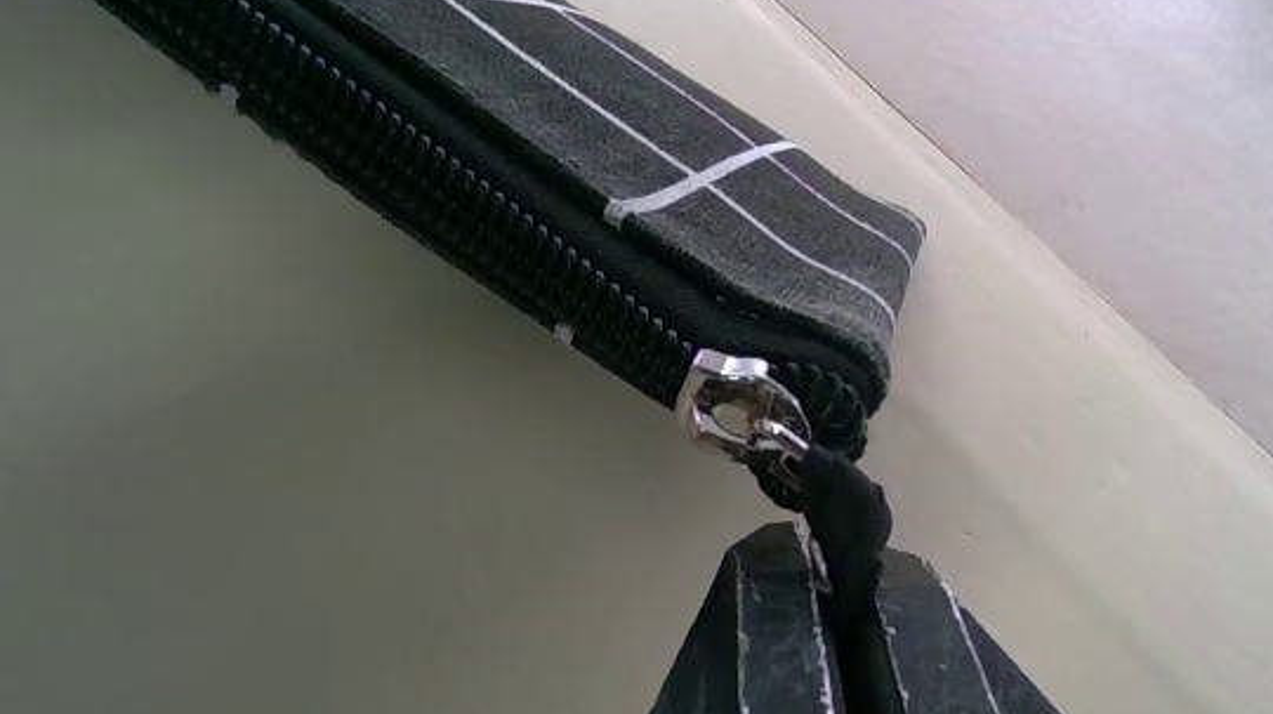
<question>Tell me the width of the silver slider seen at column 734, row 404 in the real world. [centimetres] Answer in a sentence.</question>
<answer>The silver slider seen at column 734, row 404 is approximately 1.3 centimetres in width.</answer>
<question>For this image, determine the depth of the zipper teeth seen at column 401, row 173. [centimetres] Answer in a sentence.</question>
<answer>Measured from the camera, the zipper teeth seen at column 401, row 173 is 8.7 centimetres away.</answer>
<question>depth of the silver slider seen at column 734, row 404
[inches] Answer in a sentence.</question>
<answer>The silver slider seen at column 734, row 404 is at a depth of 3.5 inches.</answer>
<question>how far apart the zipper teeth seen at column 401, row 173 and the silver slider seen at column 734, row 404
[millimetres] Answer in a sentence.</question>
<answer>Measured point to point, the zipper teeth seen at column 401, row 173 and the silver slider seen at column 734, row 404 are 38 millimetres apart.</answer>
